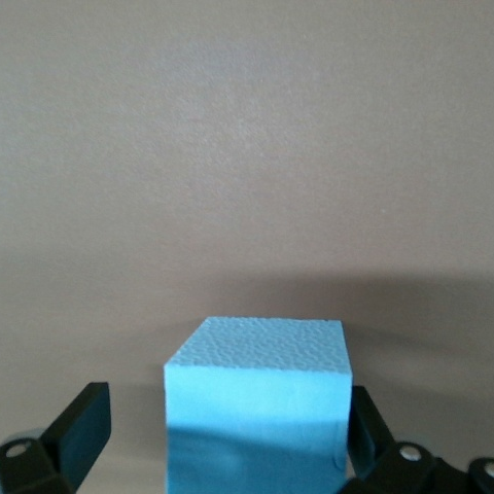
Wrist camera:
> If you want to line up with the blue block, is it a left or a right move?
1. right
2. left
1
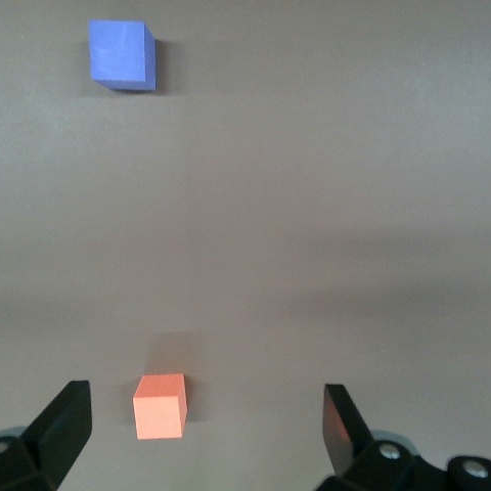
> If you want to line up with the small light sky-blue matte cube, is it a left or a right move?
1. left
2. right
1
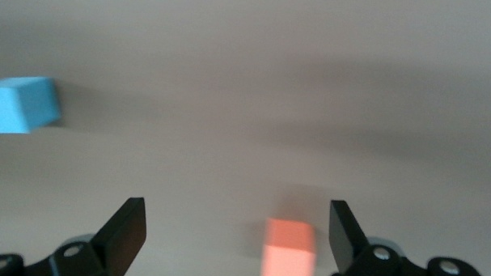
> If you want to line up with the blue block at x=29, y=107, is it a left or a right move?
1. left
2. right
1
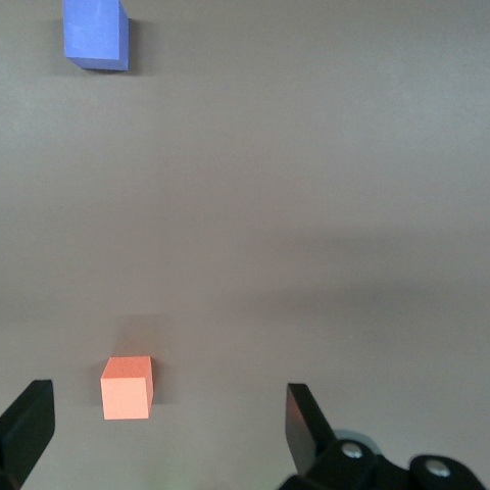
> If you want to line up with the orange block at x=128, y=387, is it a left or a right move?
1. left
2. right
1
